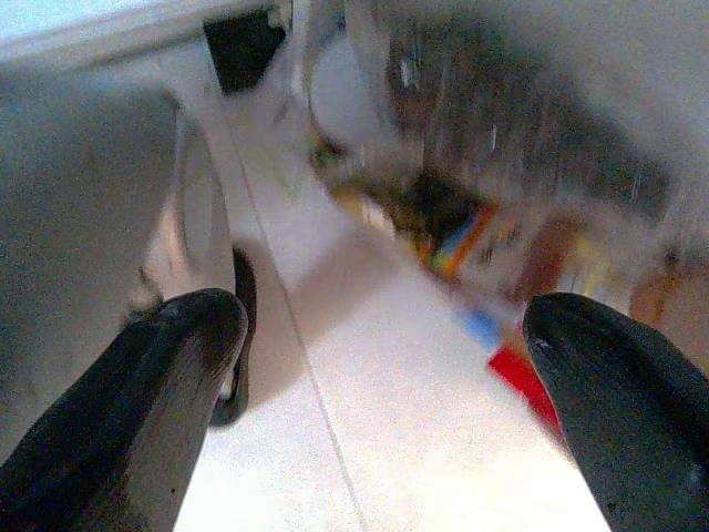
Input: What's the z-distance of the spot at pixel (x=493, y=407) from the camera?
Output: 562 mm.
Input: Depth to the spot at pixel (x=135, y=350), please.
Output: 70 mm.
Input: dist the spot at pixel (x=96, y=388) to the spot at pixel (x=473, y=459)?
Output: 580 mm.
Input: The spot at pixel (x=96, y=388) and the spot at pixel (x=393, y=460): which is further from the camera?
Output: The spot at pixel (x=393, y=460).
